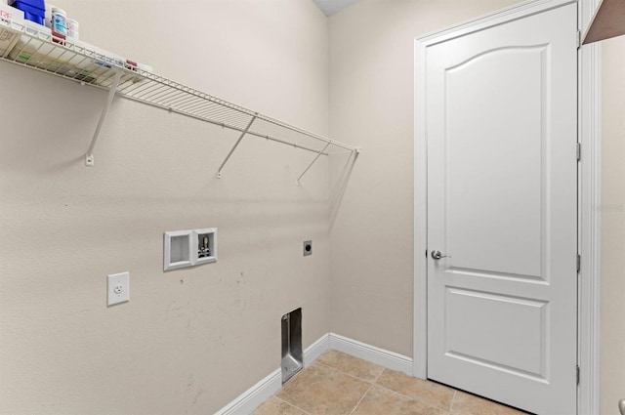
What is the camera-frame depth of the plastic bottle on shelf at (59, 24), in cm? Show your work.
Edges: (59, 9), (58, 43)
Real span across the view ≈ 9.4 cm
Span in the image = √((59 - 58)² + (43 - 9)²) = 34 px
Focal length ≈ 290 px
Depth = focal length · real span / span in the image = 290 · 9.4 / 34 = 80.2 cm
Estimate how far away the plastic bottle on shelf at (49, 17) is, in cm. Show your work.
Edges: (51, 4), (44, 26)
Real span across the view ≈ 6.4 cm
Span in the image = √((51 - 44)² + (26 - 4)²) = 23 px
Depth = focal length · real span / span in the image = 290 · 6.4 / 23 = 80.7 cm
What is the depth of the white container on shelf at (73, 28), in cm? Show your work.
Edges: (72, 19), (72, 38)
Real span across the view ≈ 5.7 cm
Span in the image = 38 - 19 = 19 px
Depth = focal length · real span / span in the image = 290 · 5.7 / 19 = 87.0 cm
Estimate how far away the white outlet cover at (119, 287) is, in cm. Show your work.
Edges: (118, 273), (118, 304)
Real span across the view ≈ 12.4 cm
Span in the image = 304 - 273 = 31 px
Depth = focal length · real span / span in the image = 290 · 12.4 / 31 = 116.0 cm
